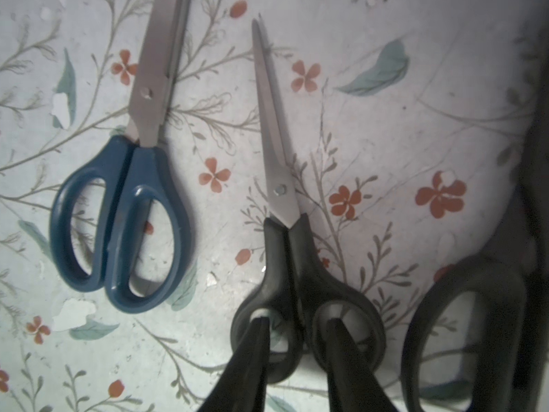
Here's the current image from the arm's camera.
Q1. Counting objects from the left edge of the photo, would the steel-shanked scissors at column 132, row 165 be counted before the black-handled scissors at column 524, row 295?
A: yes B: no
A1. A: yes

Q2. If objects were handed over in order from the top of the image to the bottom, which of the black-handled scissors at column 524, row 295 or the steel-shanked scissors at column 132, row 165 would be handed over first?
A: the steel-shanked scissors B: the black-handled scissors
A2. A: the steel-shanked scissors

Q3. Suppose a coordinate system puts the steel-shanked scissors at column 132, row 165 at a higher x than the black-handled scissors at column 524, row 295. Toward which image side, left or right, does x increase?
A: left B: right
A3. A: left

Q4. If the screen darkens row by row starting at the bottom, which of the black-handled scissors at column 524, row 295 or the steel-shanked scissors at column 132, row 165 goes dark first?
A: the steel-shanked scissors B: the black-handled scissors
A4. B: the black-handled scissors

